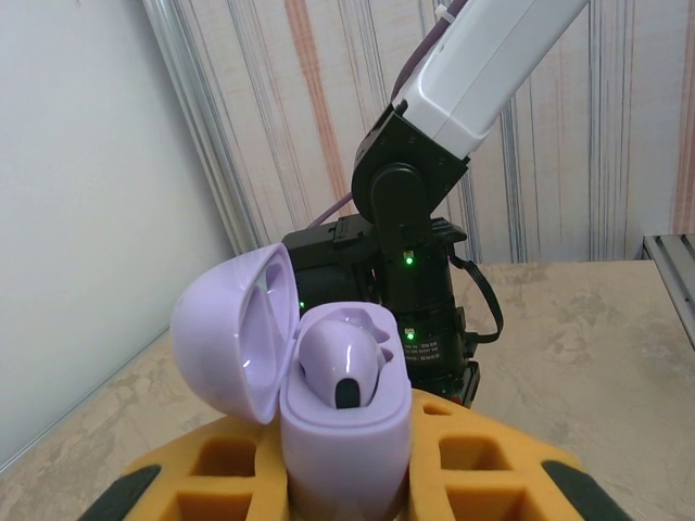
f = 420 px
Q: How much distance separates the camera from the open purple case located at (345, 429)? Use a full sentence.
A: The z-distance from the camera to the open purple case located at (345, 429) is 55 mm.
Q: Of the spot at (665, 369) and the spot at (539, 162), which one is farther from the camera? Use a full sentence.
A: Of the spot at (539, 162) and the spot at (665, 369), the one with the larger depth is the spot at (539, 162).
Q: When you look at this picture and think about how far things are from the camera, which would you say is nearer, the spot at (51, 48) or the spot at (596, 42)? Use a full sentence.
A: Between the spot at (51, 48) and the spot at (596, 42), the one more in the foreground is the spot at (596, 42).
